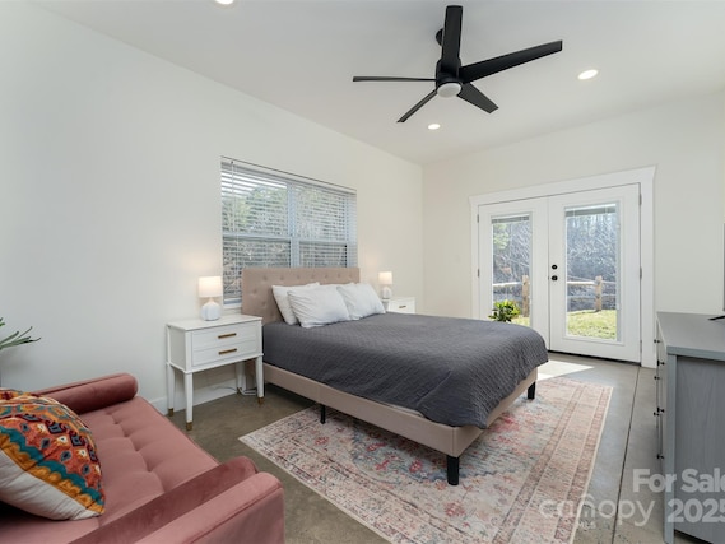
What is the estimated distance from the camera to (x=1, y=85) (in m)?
1.90

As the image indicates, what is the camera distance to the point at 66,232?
2.11m

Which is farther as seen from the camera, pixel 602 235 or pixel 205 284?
pixel 602 235

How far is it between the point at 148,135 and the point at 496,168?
162 inches

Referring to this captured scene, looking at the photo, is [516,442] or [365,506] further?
[516,442]

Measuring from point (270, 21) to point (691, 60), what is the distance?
3309 mm

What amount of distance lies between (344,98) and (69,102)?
2.11 meters

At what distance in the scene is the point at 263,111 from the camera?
3186mm

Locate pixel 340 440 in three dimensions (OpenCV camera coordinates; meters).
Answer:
(-0.14, 1.10, 2.14)

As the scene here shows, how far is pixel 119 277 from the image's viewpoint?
233 cm

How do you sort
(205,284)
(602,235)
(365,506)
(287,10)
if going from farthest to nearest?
(602,235) > (205,284) > (287,10) > (365,506)

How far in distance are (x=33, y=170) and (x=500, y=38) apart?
322 centimetres

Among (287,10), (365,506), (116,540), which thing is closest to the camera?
(116,540)

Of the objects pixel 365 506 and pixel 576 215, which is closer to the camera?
pixel 365 506

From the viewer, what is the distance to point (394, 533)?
1.40 m

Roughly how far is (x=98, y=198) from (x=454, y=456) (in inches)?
109

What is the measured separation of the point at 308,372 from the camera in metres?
2.44

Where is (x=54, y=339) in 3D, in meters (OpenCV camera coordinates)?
(-1.98, 0.43, 2.06)

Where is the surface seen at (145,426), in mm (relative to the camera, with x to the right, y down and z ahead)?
(-979, 696, 1455)

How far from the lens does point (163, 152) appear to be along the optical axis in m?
2.55

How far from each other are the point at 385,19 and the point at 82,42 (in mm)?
2049

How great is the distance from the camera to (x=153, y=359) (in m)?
2.49

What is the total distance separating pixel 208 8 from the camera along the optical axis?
2040mm
